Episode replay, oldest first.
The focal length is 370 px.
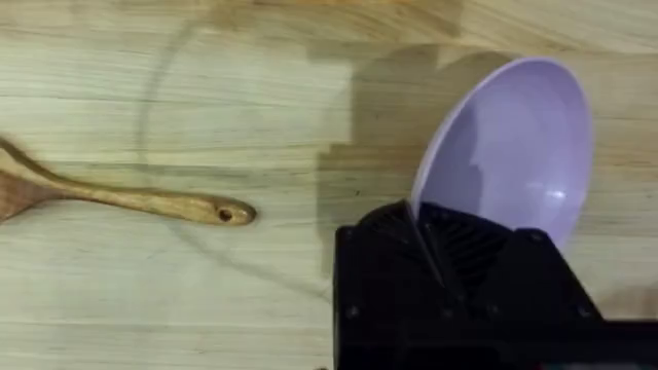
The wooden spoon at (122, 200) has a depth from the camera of 27.4 cm.
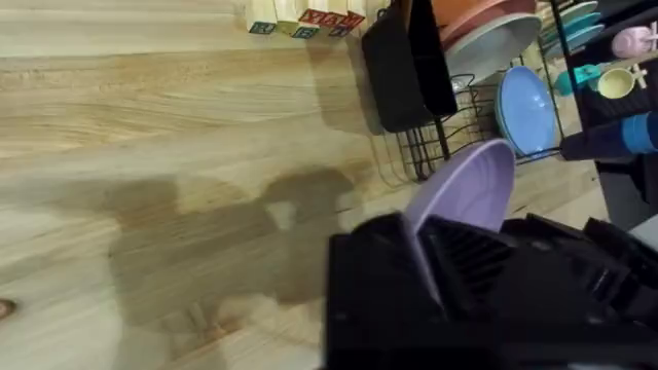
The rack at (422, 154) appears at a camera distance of 60.0 cm.
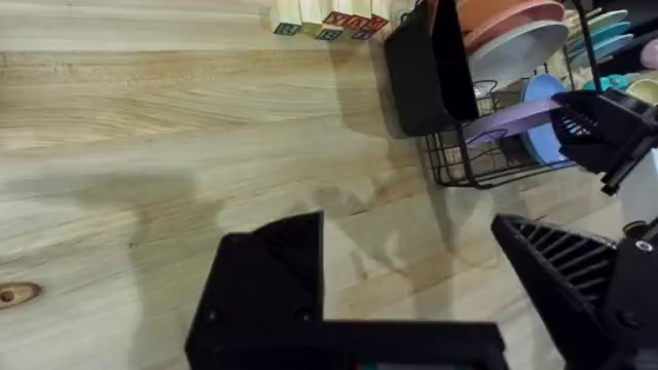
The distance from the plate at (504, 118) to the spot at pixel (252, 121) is 33.2 cm.
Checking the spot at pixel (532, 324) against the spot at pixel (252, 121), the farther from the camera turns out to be the spot at pixel (532, 324).
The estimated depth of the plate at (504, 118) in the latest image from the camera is 50.1 cm.
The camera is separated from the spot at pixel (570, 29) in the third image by 75.9 cm.
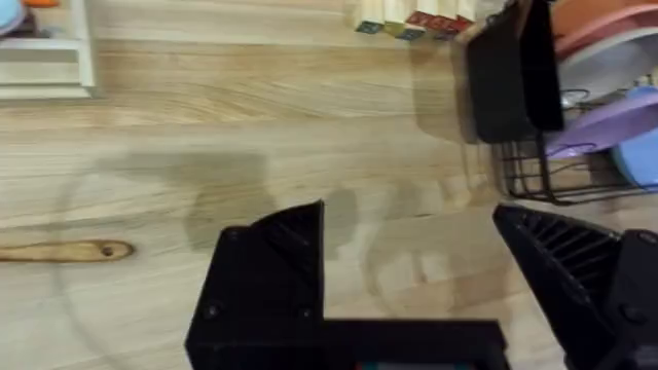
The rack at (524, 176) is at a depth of 56.5 cm.
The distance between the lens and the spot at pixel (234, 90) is 43.2 cm.
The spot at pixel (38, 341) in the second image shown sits 32.9 cm from the camera.
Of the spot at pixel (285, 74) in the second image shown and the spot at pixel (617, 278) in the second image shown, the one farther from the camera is the spot at pixel (285, 74) in the second image shown.
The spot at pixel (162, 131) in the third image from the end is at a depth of 40.5 cm.
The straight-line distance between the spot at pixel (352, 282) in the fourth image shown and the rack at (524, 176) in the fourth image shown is 31.7 cm.
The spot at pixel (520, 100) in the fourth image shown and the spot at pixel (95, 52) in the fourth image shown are 45.1 cm apart.
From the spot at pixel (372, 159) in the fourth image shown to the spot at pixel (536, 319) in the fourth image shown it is 35.0 cm.
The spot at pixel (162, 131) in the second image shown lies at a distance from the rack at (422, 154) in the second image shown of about 38.4 cm.
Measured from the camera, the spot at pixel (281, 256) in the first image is 29.9 cm away.
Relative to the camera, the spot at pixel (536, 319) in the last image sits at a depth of 55.7 cm.
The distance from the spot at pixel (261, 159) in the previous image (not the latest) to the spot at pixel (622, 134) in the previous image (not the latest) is 40.2 cm.
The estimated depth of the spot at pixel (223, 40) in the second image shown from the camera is 45.5 cm.
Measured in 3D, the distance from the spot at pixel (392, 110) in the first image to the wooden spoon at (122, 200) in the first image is 20.8 cm.
